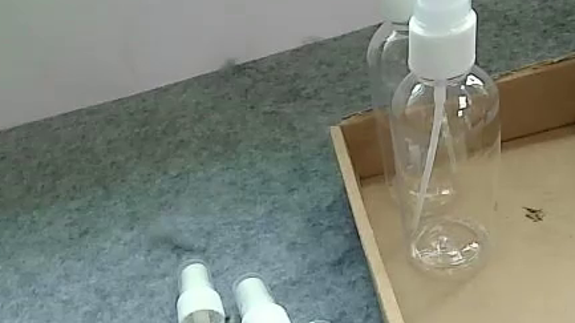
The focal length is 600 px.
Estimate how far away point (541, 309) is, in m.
0.25
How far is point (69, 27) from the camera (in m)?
0.44
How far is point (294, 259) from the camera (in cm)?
30.7
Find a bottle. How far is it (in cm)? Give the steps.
Location: (445, 122)
Opposite edges: (392, 108), (499, 103)
Apparent span = sqrt((499 - 392)^2 + (108 - 103)^2) = 107 px
Real span: about 3.8 cm
Distance = focal length * real span / apparent span = 600 * 3.8 / 107 = 21.3 cm
